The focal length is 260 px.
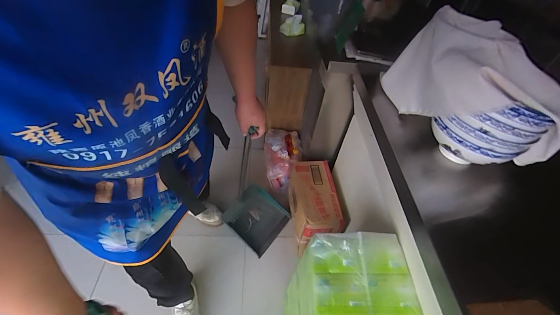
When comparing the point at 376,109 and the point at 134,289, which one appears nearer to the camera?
the point at 376,109

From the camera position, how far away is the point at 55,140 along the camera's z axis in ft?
0.824

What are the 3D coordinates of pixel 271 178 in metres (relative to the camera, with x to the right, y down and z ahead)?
(-0.044, 0.107, 1.328)

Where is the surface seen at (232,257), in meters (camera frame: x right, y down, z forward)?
(-0.212, 0.445, 1.170)

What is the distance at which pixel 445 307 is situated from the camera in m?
0.450

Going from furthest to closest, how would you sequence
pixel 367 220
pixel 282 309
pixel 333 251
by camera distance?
pixel 282 309 > pixel 367 220 > pixel 333 251

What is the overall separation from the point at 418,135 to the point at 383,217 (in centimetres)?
25.8

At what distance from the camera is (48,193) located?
447mm

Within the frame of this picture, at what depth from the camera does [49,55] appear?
190mm

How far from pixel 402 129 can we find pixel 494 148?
0.231 metres

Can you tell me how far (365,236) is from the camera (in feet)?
2.087

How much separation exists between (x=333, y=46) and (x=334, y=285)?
2.659ft

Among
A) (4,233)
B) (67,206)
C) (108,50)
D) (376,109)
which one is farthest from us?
(376,109)

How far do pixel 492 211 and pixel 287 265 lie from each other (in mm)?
805

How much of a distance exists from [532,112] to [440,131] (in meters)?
0.153

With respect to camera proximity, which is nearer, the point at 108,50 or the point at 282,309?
the point at 108,50

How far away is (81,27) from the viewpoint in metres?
0.203

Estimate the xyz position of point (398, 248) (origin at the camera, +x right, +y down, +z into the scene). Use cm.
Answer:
(29.5, 22.7, 65.5)

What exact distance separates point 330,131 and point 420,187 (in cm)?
63.8

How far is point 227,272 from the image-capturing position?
1.140 metres

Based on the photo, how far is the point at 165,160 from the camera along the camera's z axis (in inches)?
18.24

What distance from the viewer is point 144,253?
64.9cm

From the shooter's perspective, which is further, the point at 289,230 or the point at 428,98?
the point at 289,230
